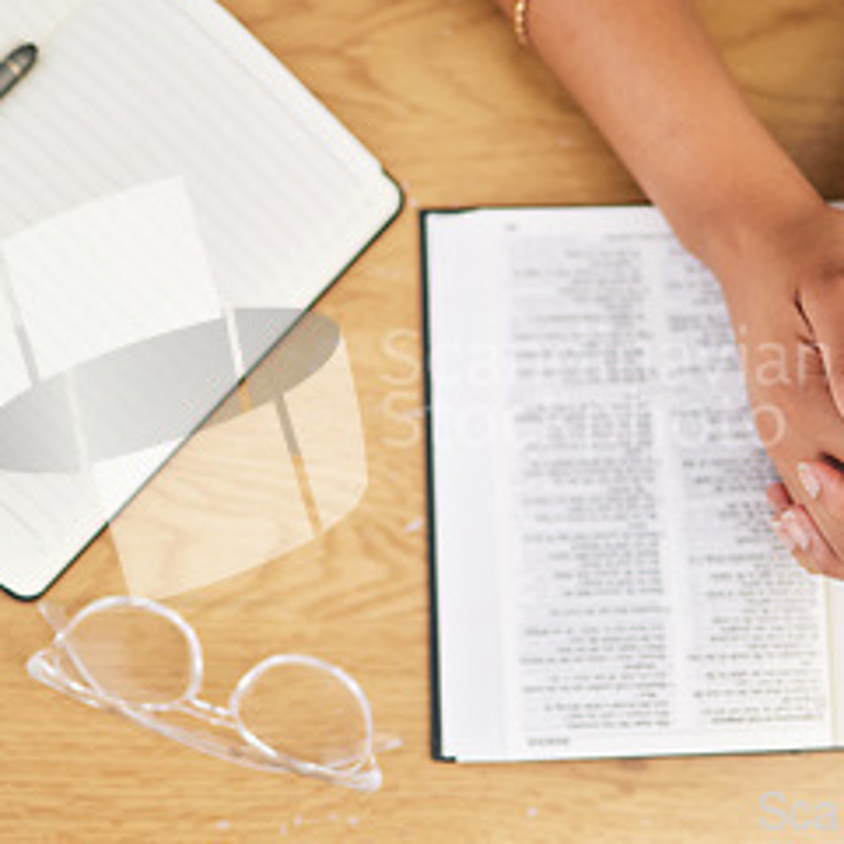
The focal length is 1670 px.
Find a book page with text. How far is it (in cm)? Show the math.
Location: (604, 506)
Edges: (527, 211), (667, 751)
Apparent span = √((667 − 527)² + (751 − 211)²) = 558 px
Real span ≈ 20.3 cm
Depth = focal length × real span ÷ apparent span = 1670 × 20.3 ÷ 558 = 60.8 cm
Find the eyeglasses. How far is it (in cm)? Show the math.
Location: (169, 684)
Edges: (40, 607), (390, 747)
Apparent span = √((390 − 40)² + (747 − 607)²) = 377 px
Real span ≈ 13.4 cm
Depth = focal length × real span ÷ apparent span = 1670 × 13.4 ÷ 377 = 59.4 cm
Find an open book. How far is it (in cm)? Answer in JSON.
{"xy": [684, 537], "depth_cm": 60.6}
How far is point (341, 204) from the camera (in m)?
0.605
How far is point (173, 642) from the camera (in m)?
0.597
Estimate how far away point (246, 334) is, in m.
0.597
